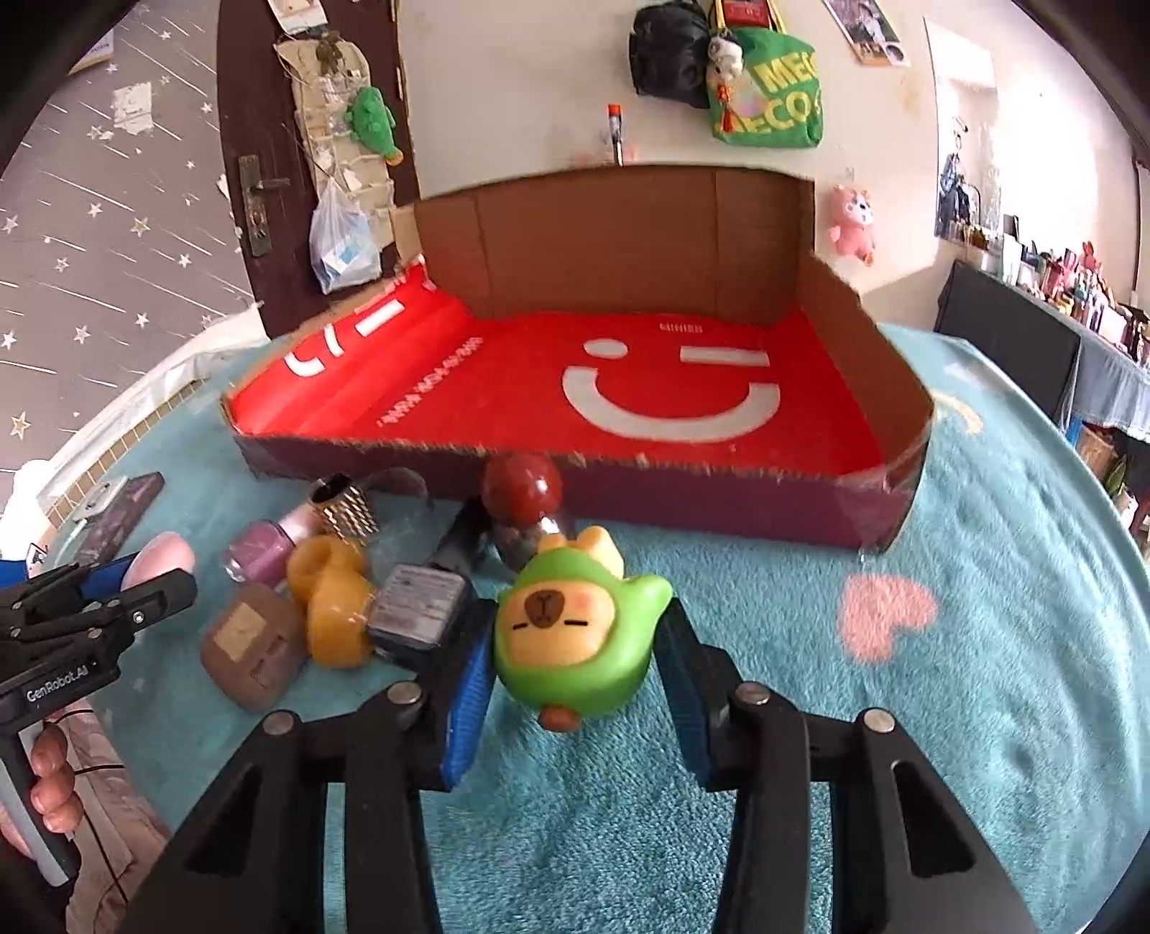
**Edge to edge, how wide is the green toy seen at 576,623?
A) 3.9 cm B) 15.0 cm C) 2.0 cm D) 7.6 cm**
A

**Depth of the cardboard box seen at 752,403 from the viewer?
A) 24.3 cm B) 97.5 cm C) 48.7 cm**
A

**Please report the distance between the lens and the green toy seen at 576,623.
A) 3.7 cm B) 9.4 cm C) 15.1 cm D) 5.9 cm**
B

